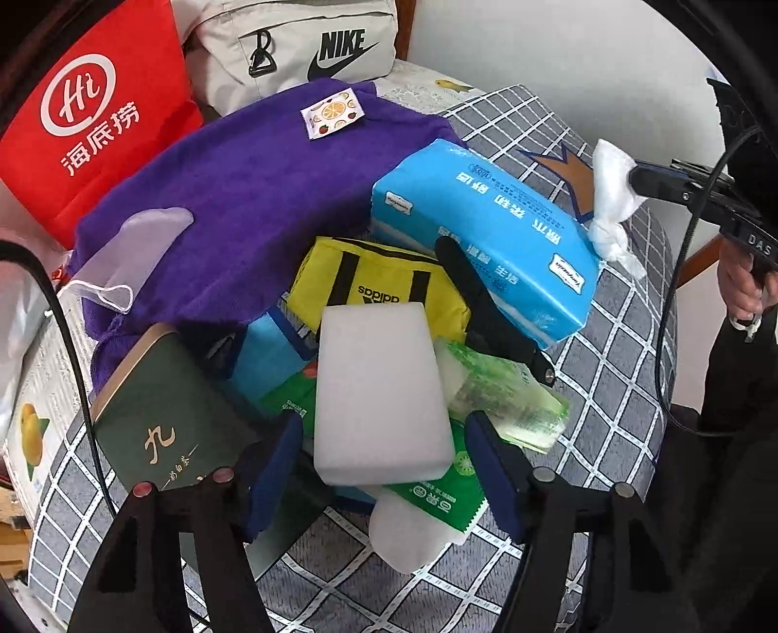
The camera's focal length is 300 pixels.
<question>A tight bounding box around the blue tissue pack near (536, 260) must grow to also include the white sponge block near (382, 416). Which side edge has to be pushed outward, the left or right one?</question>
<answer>Left</answer>
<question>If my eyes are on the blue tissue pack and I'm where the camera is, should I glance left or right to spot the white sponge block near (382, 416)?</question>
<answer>Left</answer>
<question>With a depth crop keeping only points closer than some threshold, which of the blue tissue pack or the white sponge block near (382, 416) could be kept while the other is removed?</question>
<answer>The white sponge block</answer>
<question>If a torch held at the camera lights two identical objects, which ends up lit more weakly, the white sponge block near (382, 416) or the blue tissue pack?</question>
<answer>The blue tissue pack</answer>
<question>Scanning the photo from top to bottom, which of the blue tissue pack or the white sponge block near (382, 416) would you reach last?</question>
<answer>The white sponge block</answer>
